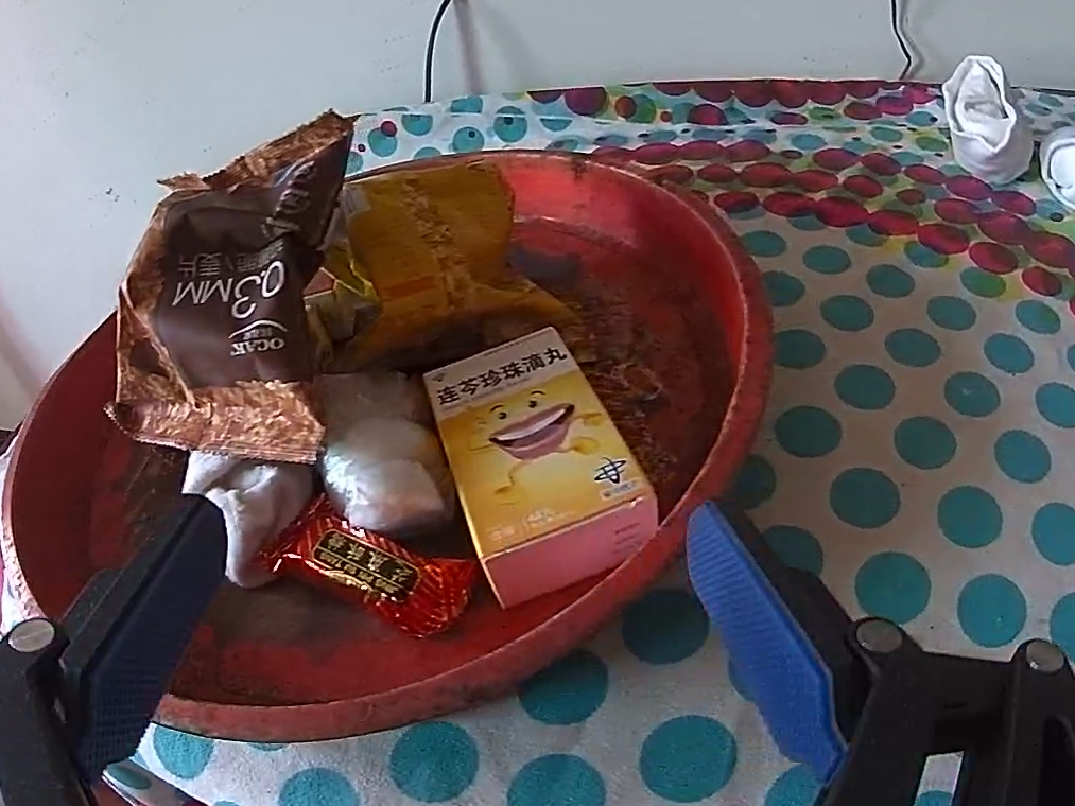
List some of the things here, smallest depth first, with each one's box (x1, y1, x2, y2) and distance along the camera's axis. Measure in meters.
1. yellow medicine box: [424, 328, 659, 608]; 0.175 m
2. red candy wrapper: [264, 496, 480, 637]; 0.175 m
3. white rolled sock: [181, 451, 316, 589]; 0.197 m
4. brown snack bag: [108, 112, 352, 462]; 0.208 m
5. yellow plastic packet: [329, 162, 587, 372]; 0.248 m
6. white rolled sock: [942, 55, 1034, 185]; 0.255 m
7. red round tray: [3, 152, 771, 741]; 0.268 m

